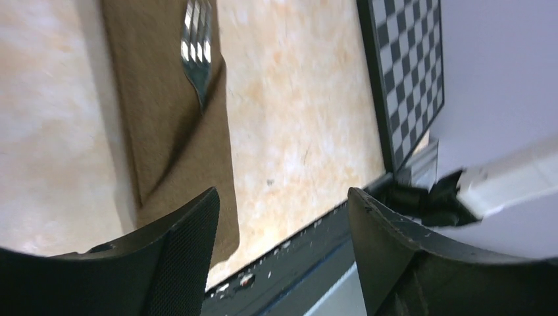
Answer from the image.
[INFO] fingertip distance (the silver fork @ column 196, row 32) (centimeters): 14.2
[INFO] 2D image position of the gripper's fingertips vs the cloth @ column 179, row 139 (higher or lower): lower
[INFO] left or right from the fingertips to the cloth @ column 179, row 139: left
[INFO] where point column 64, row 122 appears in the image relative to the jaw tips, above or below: above
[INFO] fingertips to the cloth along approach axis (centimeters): 6.2
